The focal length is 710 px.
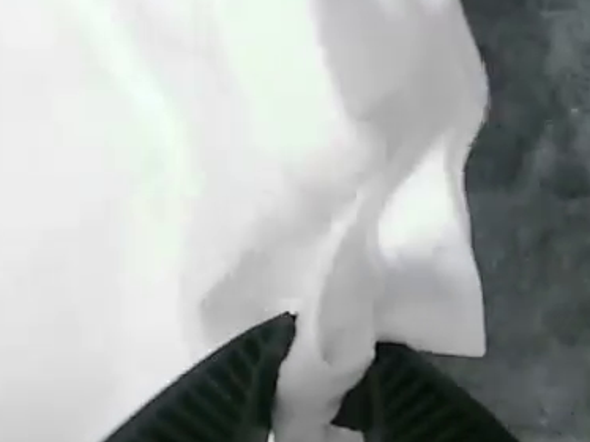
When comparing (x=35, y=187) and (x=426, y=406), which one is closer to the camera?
(x=426, y=406)

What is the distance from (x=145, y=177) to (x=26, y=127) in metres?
0.025

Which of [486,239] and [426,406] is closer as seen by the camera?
[426,406]

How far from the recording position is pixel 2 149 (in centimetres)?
14.9

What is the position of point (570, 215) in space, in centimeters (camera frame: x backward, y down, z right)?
(-14.8, -0.1, 5.8)

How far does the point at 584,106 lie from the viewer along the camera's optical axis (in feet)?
0.448

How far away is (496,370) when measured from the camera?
171 millimetres

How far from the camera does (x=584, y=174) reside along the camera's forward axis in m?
0.143

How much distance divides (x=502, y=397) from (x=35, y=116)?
124mm

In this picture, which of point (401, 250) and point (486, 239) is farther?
point (486, 239)

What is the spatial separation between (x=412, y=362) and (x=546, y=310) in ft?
0.195

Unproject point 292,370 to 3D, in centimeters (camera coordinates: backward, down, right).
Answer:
(-11.6, 2.4, 0.0)

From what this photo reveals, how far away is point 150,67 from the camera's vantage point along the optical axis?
131mm

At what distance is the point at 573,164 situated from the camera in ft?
0.469

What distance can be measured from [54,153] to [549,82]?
0.098 metres

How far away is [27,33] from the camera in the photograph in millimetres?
137

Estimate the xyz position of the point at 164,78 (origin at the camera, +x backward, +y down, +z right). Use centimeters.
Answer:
(-13.1, -2.6, -2.3)

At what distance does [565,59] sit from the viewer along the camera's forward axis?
133 mm

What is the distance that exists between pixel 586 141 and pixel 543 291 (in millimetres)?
37

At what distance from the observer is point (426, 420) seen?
101mm

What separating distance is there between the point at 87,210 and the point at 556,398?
0.118 metres
